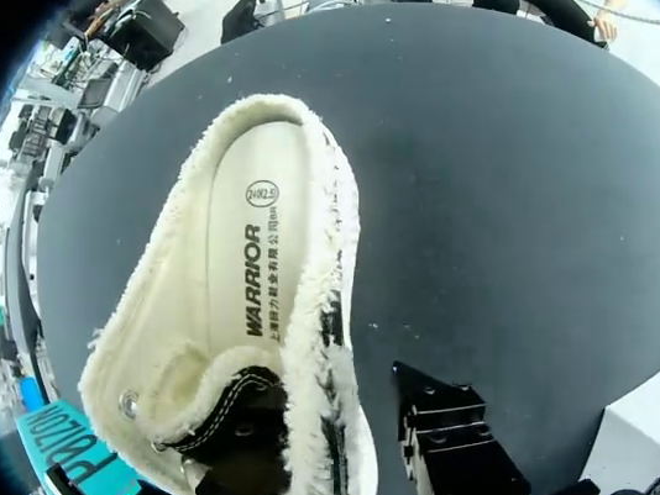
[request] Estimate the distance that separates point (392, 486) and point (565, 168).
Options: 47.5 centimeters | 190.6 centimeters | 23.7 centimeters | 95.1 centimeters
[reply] 23.7 centimeters
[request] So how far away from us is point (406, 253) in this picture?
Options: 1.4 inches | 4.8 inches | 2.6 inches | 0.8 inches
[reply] 4.8 inches
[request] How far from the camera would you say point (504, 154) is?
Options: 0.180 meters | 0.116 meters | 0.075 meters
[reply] 0.116 meters
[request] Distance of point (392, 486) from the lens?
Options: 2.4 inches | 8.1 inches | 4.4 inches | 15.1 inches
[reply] 4.4 inches
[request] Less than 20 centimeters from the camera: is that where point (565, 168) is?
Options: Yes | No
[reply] Yes
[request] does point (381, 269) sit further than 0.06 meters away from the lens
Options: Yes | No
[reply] Yes
